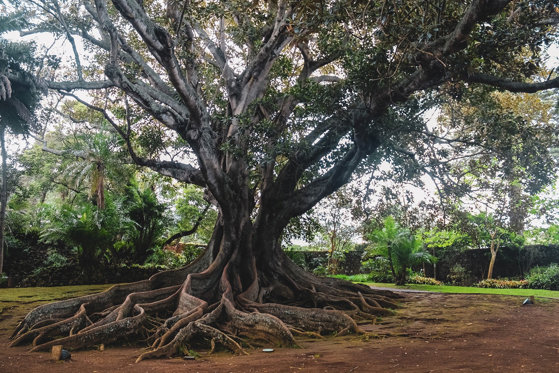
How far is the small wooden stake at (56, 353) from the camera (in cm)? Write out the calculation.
Opposite edges: (56, 345), (56, 360)
True span: about 20.4 cm
Span in pixels = 360 - 345 = 15 px
Focal length: about 380 px
Depth = focal length * true span / span in pixels = 380 * 20.4 / 15 = 516.8 cm
